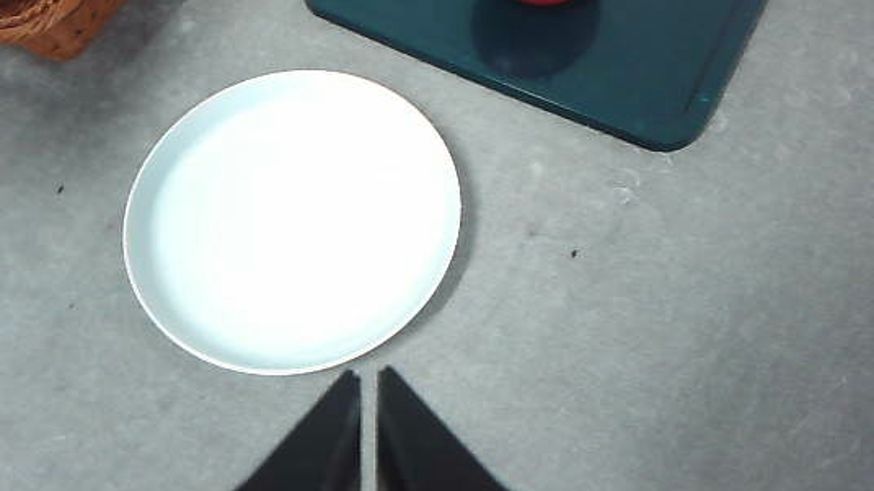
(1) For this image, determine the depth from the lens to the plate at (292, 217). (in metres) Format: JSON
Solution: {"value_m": 0.414}
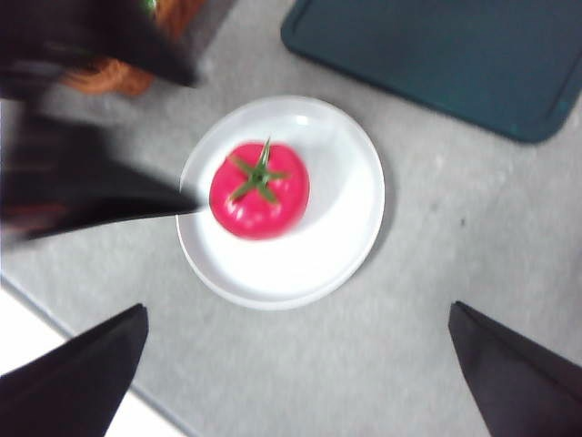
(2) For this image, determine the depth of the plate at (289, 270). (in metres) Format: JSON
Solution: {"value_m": 0.346}
